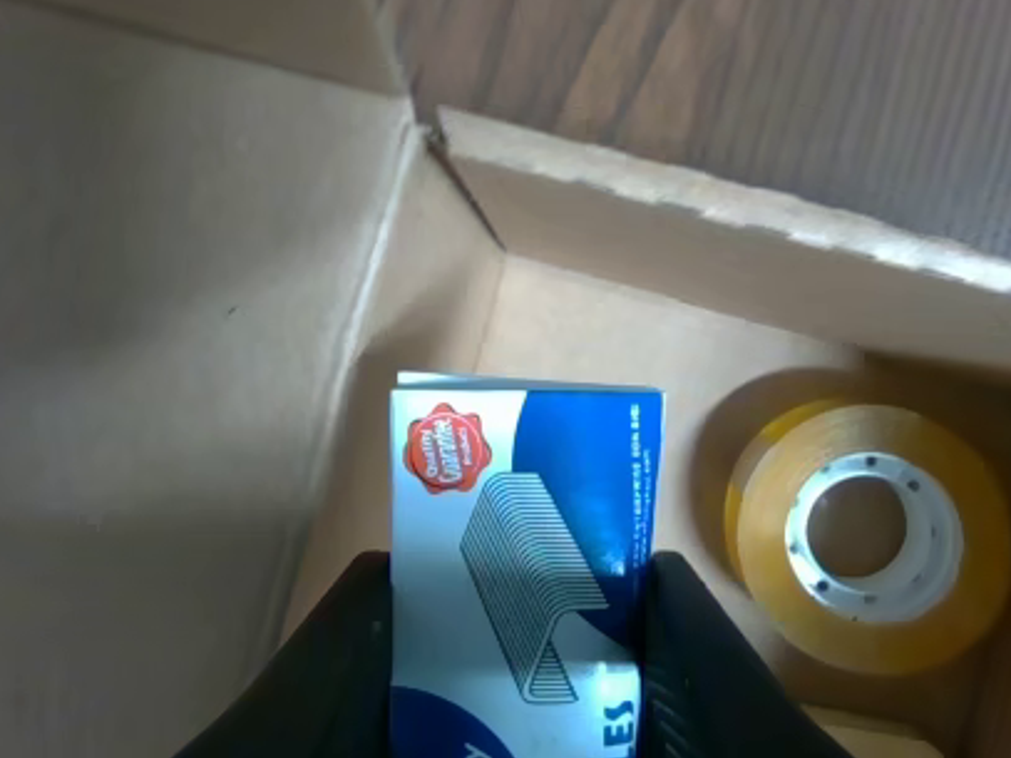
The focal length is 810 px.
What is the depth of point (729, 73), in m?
0.19
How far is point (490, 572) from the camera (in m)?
0.08
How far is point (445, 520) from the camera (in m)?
0.08
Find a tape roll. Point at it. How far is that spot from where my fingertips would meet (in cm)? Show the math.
Where the fingertips would meet: at (506, 599), depth ≈ 9.5 cm
Tape roll: at (890, 622), depth ≈ 16.6 cm
Ahead = object depth - fingertip depth = 16.6 - 9.5 = 7.1 cm
Right of the fingertips ≈ 7.9 cm
Down from the fingertips ≈ 3.0 cm
Total distance = √(ahead² + right² + down²) = √(7.1² + 7.9² + 3.0²) = 11.0 cm
